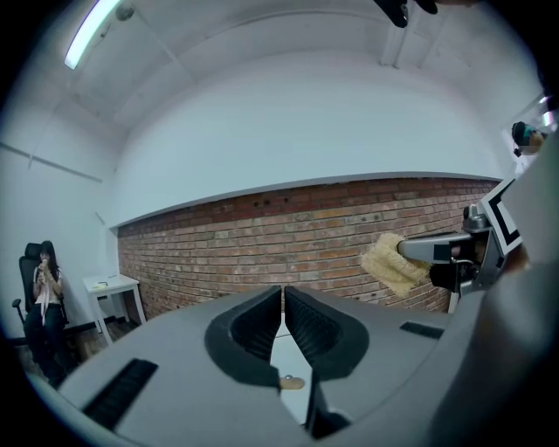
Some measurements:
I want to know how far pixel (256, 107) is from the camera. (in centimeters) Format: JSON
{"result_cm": 74.6}
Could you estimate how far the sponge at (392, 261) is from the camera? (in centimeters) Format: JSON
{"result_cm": 15.6}
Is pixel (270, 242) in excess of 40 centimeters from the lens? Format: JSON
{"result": true}
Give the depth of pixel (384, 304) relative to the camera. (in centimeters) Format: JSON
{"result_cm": 61.3}
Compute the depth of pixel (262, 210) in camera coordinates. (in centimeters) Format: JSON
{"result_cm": 80.4}
